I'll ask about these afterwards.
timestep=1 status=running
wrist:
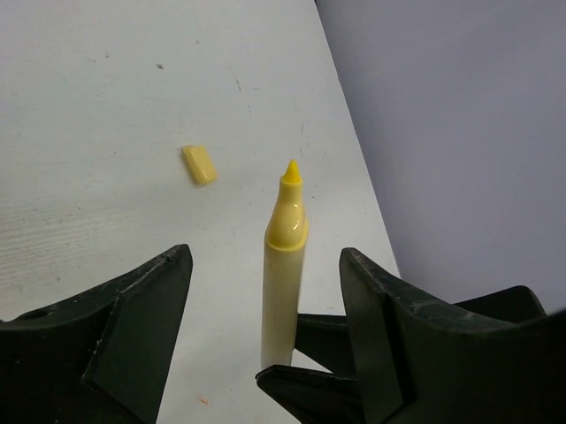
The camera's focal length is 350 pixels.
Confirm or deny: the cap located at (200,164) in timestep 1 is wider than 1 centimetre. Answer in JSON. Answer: {"estimate": true}
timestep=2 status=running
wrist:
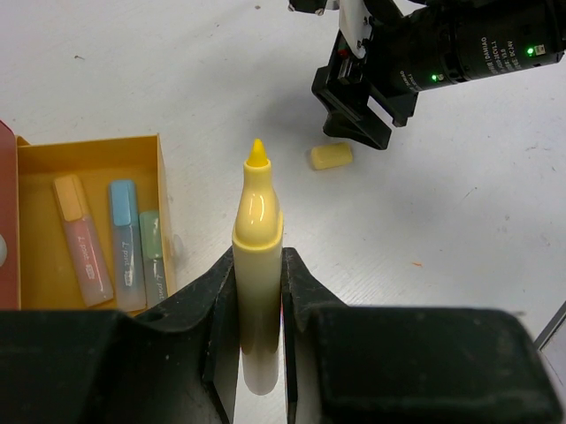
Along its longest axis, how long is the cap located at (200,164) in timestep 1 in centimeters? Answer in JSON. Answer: {"estimate_cm": 4.2}
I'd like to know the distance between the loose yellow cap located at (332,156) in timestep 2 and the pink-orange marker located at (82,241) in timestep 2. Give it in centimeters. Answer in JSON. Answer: {"estimate_cm": 24.5}
